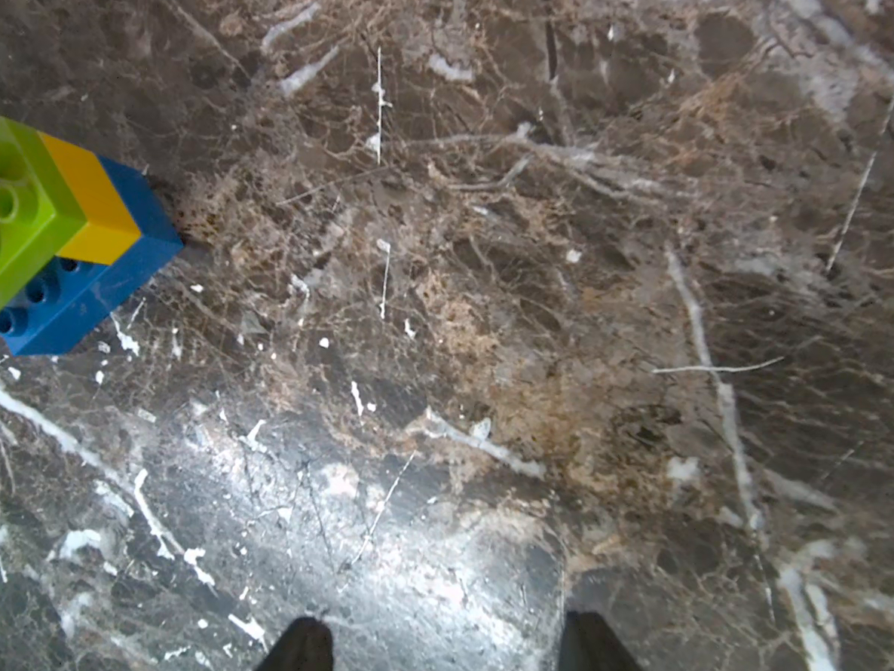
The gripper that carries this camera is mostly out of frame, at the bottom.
gripper line to the lime-green brick at pixel (x=23, y=218), vertical (wrist cam): 2.3 inches up
left/right shift for the lime-green brick at pixel (x=23, y=218): 4.4 inches to the left
jaw alignment to the blue brick at pixel (x=74, y=293): 4.8 inches to the left; 1.2 inches up
TCP advance needed to reach the lime-green brick at pixel (x=23, y=218): 2.8 inches
depth at the blue brick at pixel (x=74, y=293): 6.5 inches
